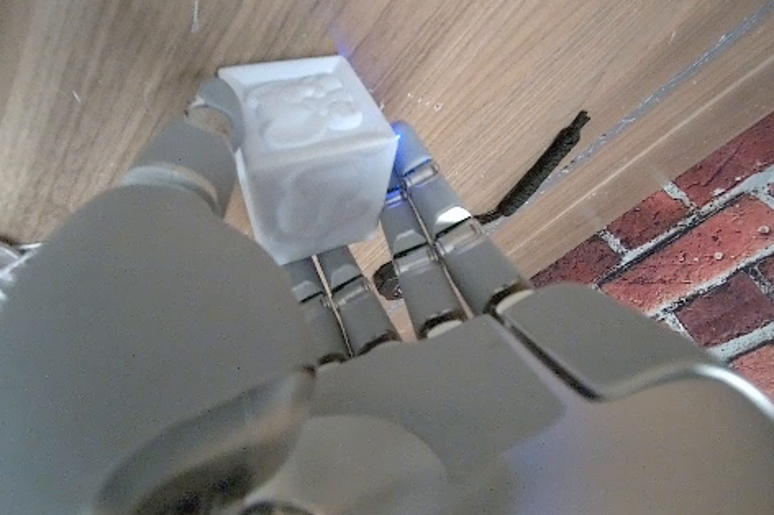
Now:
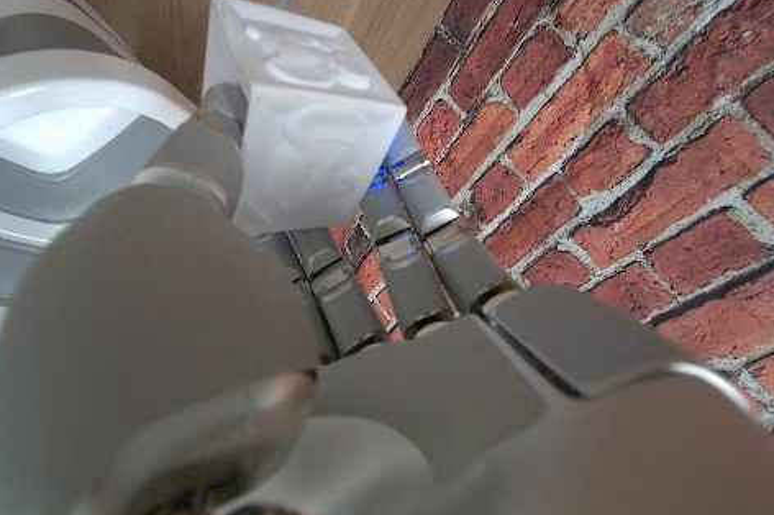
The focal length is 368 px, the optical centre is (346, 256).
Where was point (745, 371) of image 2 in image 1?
out of view
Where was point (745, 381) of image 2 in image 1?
out of view
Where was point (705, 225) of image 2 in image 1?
out of view
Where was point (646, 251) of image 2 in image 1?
out of view
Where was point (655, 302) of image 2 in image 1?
out of view
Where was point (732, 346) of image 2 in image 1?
out of view
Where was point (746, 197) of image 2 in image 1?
out of view
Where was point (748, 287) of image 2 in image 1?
out of view
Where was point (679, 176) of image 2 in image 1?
out of view
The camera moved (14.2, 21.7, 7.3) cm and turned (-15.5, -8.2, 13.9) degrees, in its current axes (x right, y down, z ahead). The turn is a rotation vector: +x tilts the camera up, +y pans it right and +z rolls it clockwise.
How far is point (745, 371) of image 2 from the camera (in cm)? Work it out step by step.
Match in image 1: out of view, so can't triangulate
Depth: about 38.8 cm
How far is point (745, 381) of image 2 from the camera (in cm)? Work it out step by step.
Match in image 1: out of view, so can't triangulate
Depth: about 39.0 cm
